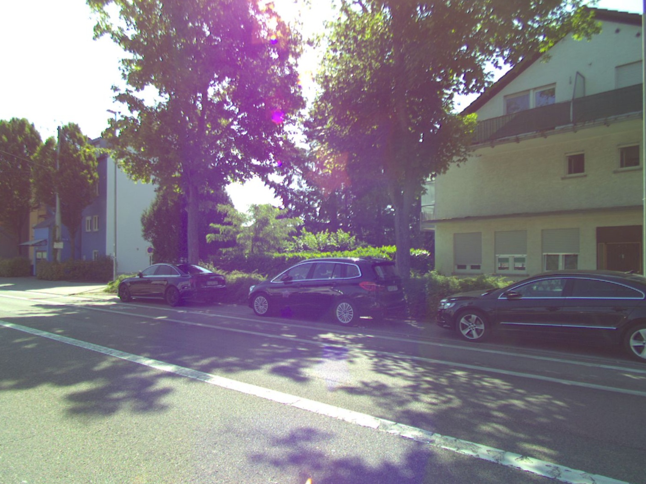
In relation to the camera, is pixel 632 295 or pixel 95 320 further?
pixel 95 320

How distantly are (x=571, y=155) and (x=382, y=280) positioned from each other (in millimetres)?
11970

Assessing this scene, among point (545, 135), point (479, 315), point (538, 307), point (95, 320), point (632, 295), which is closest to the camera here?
point (632, 295)

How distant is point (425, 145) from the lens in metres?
12.9

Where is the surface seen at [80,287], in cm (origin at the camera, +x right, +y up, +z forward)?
(-1473, -267, 2630)

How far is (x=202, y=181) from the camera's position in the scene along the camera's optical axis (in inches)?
727

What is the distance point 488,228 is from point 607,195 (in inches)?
167

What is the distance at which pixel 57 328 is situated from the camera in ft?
29.5

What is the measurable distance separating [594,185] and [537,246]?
9.20 ft

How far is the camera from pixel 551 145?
59.4ft

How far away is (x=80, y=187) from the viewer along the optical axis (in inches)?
1178

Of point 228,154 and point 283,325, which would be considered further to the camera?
point 228,154

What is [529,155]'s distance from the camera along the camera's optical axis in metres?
18.6

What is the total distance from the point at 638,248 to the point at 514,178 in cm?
478

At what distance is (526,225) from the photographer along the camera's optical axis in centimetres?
1863

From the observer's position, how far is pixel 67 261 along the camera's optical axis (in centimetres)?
3066

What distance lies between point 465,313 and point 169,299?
970 centimetres

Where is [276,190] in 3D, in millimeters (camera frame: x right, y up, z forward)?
(-3765, 4033, 36201)

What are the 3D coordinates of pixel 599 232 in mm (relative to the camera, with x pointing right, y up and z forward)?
(9597, 316, 16879)

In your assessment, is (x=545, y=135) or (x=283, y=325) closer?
(x=283, y=325)

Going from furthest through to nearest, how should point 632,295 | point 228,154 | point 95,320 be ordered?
point 228,154 > point 95,320 > point 632,295

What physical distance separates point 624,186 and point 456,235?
20.5 feet

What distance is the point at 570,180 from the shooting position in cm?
1763
